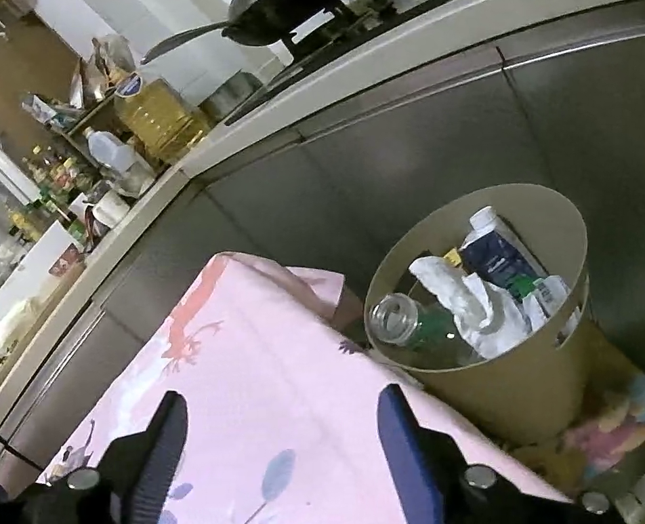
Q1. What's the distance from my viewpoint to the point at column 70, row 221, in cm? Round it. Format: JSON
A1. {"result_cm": 117}

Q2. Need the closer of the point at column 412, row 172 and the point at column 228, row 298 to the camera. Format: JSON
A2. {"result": "point at column 228, row 298"}

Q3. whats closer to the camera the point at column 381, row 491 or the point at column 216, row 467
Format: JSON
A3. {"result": "point at column 381, row 491"}

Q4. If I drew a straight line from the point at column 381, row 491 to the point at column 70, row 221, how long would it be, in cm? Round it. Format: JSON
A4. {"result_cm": 130}

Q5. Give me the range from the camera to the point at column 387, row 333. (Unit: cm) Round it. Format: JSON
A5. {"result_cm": 34}

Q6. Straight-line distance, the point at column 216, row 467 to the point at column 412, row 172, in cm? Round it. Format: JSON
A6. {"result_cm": 47}

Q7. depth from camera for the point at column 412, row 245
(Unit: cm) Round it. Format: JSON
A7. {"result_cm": 44}

